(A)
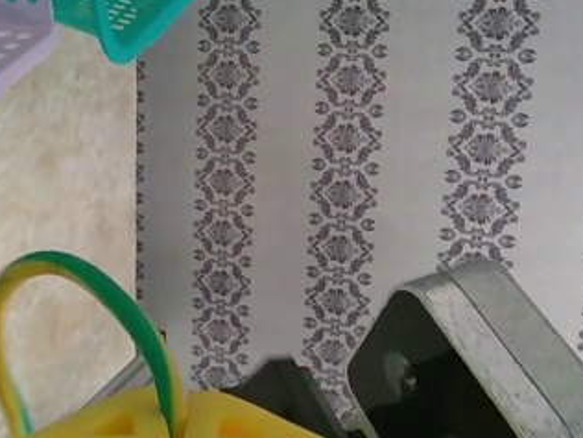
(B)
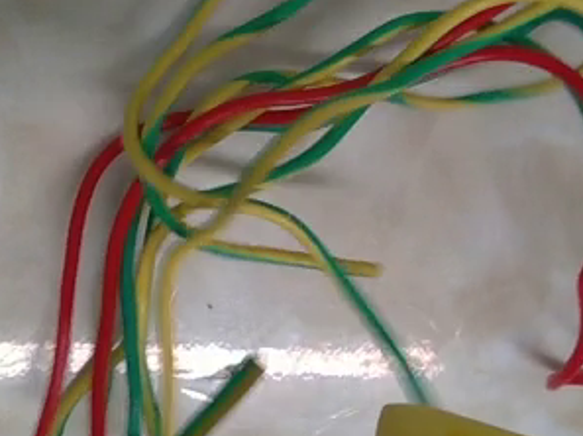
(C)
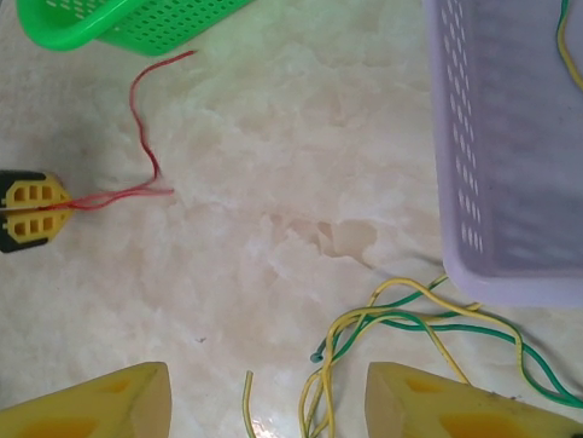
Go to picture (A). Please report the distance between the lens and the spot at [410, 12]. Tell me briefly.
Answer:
About 28.4 inches.
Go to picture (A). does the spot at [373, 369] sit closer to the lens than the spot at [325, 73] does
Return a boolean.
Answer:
true
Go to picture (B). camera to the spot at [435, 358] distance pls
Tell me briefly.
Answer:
Depth: 7.7 inches.
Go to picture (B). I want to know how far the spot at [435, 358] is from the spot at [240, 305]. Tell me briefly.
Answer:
Approximately 2.1 inches.
